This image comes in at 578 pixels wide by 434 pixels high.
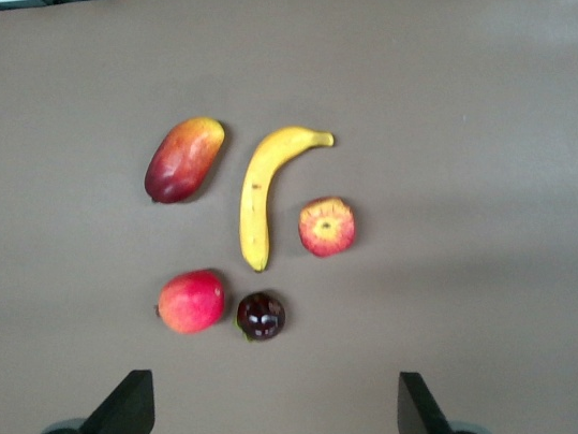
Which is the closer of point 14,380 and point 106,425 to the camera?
point 106,425

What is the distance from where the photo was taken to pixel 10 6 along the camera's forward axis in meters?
0.564

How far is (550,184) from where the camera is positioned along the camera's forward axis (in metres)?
0.505

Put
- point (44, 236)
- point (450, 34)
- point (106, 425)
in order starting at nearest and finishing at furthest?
point (106, 425)
point (450, 34)
point (44, 236)

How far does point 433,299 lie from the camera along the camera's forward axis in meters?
0.525

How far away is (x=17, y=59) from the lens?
56.1cm

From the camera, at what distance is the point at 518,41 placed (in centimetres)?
50.3

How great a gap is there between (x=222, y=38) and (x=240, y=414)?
1.622ft

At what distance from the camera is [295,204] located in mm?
537

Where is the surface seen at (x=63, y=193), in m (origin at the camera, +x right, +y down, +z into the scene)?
(-0.301, -0.030, 0.563)

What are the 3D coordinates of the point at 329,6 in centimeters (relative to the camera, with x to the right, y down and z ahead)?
(5.1, -25.9, 52.3)

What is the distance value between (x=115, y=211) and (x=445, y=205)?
1.410 feet

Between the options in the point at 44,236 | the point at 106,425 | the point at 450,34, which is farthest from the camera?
the point at 44,236

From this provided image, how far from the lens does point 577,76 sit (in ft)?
1.633

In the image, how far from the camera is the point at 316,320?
0.540 m

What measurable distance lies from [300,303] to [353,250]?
0.097 m

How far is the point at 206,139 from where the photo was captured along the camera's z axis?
49.8 cm

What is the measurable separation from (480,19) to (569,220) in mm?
271

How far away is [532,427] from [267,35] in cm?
60.9

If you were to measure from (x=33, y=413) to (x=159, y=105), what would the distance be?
464 mm

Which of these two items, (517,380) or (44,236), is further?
(44,236)

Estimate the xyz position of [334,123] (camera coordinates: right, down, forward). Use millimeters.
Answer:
(57, -118, 527)

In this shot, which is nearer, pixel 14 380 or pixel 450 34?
pixel 450 34
